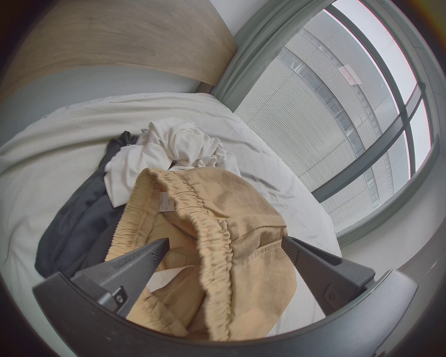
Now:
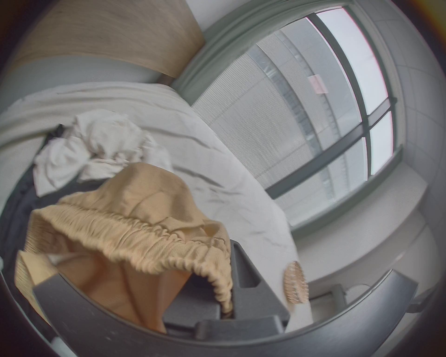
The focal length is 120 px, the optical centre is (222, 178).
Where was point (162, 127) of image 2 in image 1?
[218, 134]
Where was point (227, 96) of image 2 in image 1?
[267, 99]
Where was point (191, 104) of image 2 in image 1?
[233, 110]
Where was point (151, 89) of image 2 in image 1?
[197, 98]
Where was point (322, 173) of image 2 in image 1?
[366, 172]
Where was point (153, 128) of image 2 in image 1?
[212, 135]
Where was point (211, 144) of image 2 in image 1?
[260, 148]
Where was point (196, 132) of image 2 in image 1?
[245, 137]
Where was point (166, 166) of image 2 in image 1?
[237, 172]
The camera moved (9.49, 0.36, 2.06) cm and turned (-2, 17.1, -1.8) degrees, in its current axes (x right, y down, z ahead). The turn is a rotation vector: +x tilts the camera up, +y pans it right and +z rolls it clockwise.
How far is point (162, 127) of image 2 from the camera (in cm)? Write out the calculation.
Match in image 1: (218, 134)
Lens distortion: too large to triangulate
Depth by eye: about 44.7 cm
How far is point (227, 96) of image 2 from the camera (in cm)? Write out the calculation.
Match in image 1: (267, 99)
Lens distortion: too large to triangulate
Depth by eye: about 100.1 cm
